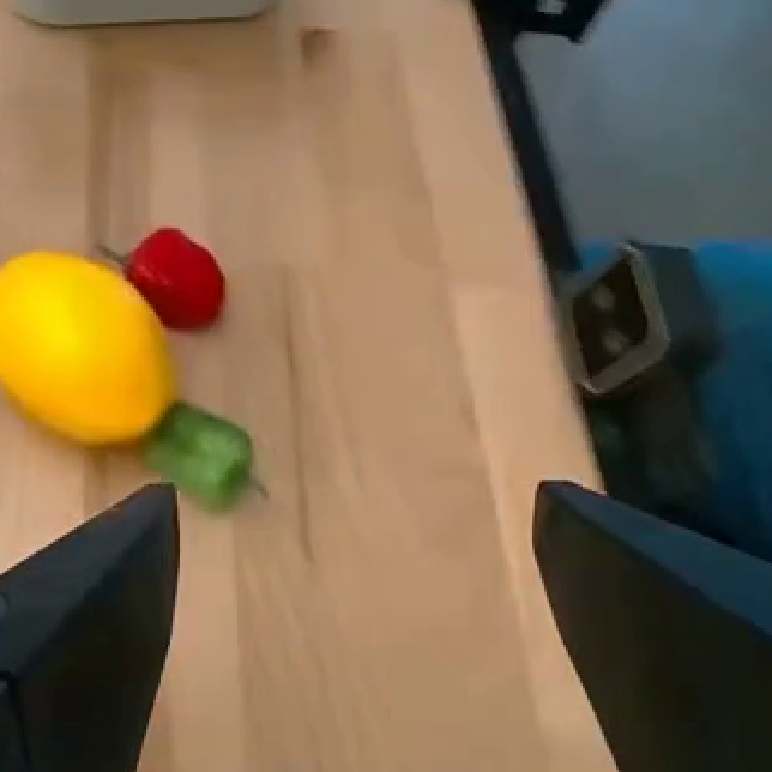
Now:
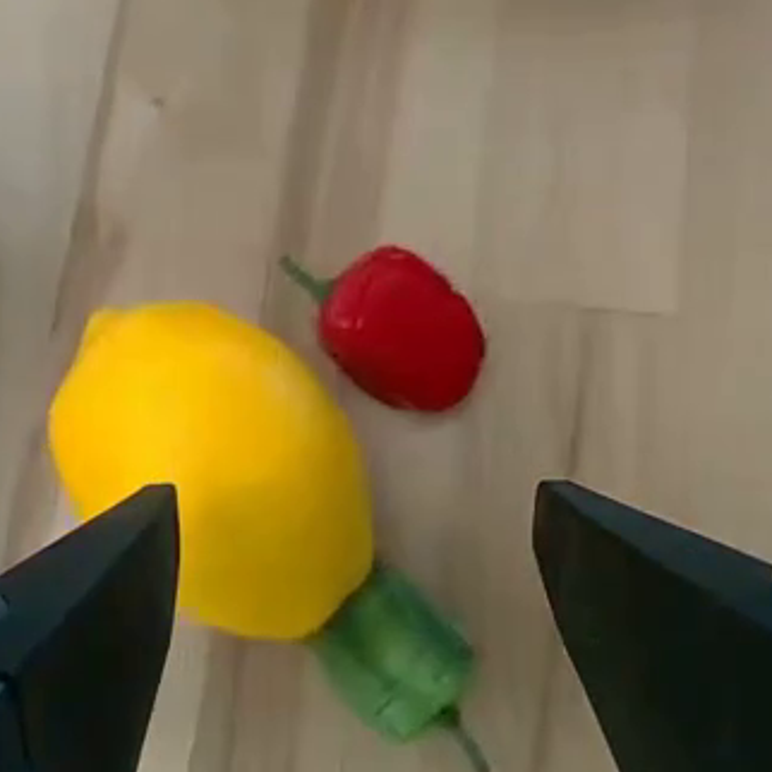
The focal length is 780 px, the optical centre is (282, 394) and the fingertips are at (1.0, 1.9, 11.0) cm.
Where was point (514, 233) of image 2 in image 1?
[232, 229]
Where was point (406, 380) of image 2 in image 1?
[185, 307]
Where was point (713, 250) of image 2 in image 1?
[343, 232]
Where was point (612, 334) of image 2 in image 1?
[299, 283]
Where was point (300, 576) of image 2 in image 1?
[137, 407]
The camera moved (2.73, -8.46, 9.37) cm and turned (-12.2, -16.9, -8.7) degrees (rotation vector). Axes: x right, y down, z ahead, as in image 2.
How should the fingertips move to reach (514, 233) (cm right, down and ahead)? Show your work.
Same point in image 1: (232, 229)
Lens distortion: small
With the camera's turn undone = (232, 229) rotated by (12.2, 16.9, 8.7) degrees = (513, 48)
Shift in y = 48 - 233 = -185 px
Pixels from centre = 48 - 394 = -346 px
Depth = (focal length * move down - pixels from centre * move ahead) / shift = (780 * (-8.46) - (-346) * 9.37) / (-185) = (-6598.8 - (-3242.02)) / (-185) = -3356.78 / (-185) = 18.1 cm
Right of the camera = (x - centre x) * depth / focal length = (514 - 282) * 18.1 / 780 = 5.4 cm
Down from the camera = (y - centre y) * depth / focal length = (233 - 394) * 18.1 / 780 = -3.7 cm
Offset = (right, down, depth) - fingertips = (5.4, -3.7, 18.1) - (1.0, 1.9, 11.0) = (4.4, -5.6, 7.1) cm
If I closed now, would that point be between the fingertips? no
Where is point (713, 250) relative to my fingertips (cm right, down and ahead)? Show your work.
Same point in image 1: (343, 232)
Lens distortion: small
With the camera's turn undone = (343, 232) rotated by (12.2, 16.9, 8.7) degrees = (644, 59)
Shift in y = 59 - 250 = -191 px
Pixels from centre = 59 - 394 = -335 px
Depth = (focal length * move down - pixels from centre * move ahead) / shift = (780 * (-8.46) - (-335) * 9.37) / (-191) = (-6598.8 - (-3138.95)) / (-191) = -3459.85 / (-191) = 18.1 cm
Right of the camera = (x - centre x) * depth / focal length = (713 - 282) * 18.1 / 780 = 10.0 cm
Down from the camera = (y - centre y) * depth / focal length = (250 - 394) * 18.1 / 780 = -3.3 cm
Offset = (right, down, depth) - fingertips = (10.0, -3.3, 18.1) - (1.0, 1.9, 11.0) = (9.0, -5.2, 7.1) cm
If I closed now, would that point be between the fingertips? no
